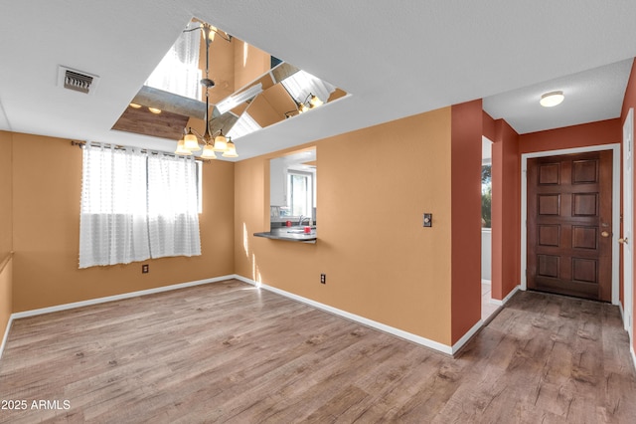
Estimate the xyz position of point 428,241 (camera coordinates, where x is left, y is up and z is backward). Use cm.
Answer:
(-105, -28, -272)

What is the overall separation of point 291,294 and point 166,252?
6.90 feet

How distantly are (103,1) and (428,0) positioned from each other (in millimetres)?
1470

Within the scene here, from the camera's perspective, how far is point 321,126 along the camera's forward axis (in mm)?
3254

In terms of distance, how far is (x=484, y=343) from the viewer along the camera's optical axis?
2.79m

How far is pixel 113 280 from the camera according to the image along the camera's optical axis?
415 centimetres

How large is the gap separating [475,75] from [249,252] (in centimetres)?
418

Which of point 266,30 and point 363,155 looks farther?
point 363,155

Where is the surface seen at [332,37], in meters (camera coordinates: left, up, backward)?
(-0.08, 0.95, -1.56)

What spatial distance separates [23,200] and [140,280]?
1.72m

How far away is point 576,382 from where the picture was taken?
2143 mm

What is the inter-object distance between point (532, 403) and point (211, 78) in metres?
4.30

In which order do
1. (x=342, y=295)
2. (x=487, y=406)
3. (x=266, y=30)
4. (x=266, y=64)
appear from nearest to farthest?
(x=266, y=30) < (x=487, y=406) < (x=266, y=64) < (x=342, y=295)

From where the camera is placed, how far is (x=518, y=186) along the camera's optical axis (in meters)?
4.51

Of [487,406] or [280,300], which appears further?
[280,300]

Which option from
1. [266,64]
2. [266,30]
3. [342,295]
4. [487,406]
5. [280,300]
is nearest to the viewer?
[266,30]

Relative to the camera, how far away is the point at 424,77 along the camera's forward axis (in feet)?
6.66

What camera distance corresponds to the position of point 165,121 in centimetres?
374

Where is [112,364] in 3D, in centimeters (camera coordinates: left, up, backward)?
(174, -129, -243)

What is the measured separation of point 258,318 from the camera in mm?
3439

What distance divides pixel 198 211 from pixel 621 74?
5455 mm

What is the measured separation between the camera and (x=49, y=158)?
3.66 meters

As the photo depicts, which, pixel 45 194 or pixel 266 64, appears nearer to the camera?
pixel 266 64
